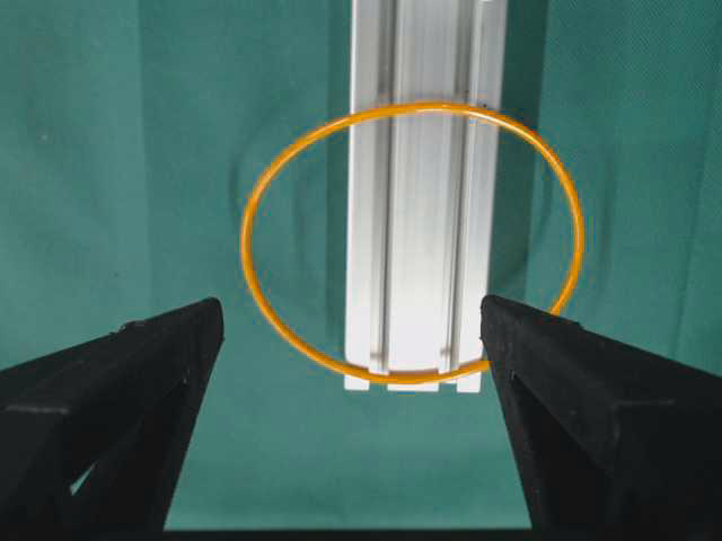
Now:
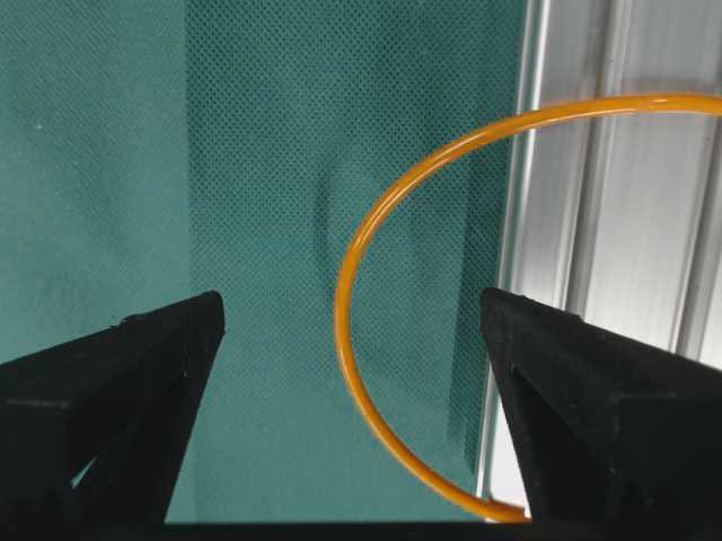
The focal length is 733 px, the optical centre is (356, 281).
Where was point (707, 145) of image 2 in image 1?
[456, 132]
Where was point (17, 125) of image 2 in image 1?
[30, 137]
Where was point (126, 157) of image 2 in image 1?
[104, 155]
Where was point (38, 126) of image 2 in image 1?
[44, 136]
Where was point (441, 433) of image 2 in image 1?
[323, 334]
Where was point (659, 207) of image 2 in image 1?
[435, 171]
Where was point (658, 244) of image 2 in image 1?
[437, 193]
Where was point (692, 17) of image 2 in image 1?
[435, 58]
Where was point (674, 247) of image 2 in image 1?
[447, 195]
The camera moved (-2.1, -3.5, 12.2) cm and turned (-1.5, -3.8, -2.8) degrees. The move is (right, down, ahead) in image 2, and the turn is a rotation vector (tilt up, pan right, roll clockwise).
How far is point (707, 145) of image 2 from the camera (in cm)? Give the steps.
Match in image 1: (456, 132)
Lens distortion: small
Corrected for the turn = (456, 132) rotated by (1.5, 3.8, 2.8) degrees = (515, 116)
Disparity in x = 515 - 707 = -192 px
Pixels from centre = 515 - 356 = 159 px
Depth = (focal length * move right - pixels from centre * move ahead) / disparity = (733 * (-2.1) - 159 * 12.2) / (-192) = (-1539.3 - 1939.8) / (-192) = -3479.1 / (-192) = 18.1 cm
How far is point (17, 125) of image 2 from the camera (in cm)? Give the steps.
Match in image 1: (30, 137)
Lens distortion: small
Corrected for the turn = (30, 137) rotated by (1.5, 3.8, 2.8) degrees = (93, 107)
Disparity in x = 93 - 17 = 76 px
Pixels from centre = 93 - 356 = -263 px
Depth = (focal length * move right - pixels from centre * move ahead) / disparity = (733 * (-2.1) - (-263) * 12.2) / 76 = (-1539.3 - (-3208.6)) / 76 = 1669.3 / 76 = 22.0 cm
